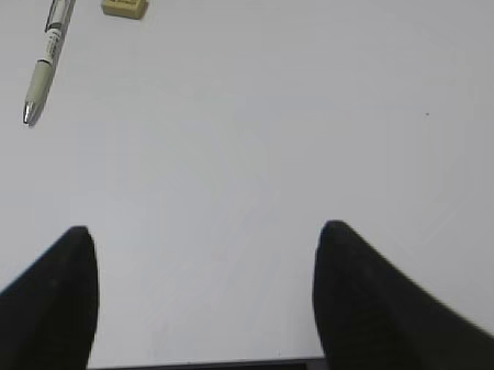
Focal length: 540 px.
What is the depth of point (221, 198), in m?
0.352
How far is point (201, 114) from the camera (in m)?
0.387
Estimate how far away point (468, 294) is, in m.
0.312
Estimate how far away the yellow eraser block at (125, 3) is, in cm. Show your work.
Physical span ≈ 3.5 cm
Opposite edges: (103, 0), (145, 6)
Apparent span = √((145 - 103)² + (6 - 0)²) = 42 px
Depth = focal length · physical span / apparent span = 540 · 3.5 / 42 = 45.0 cm
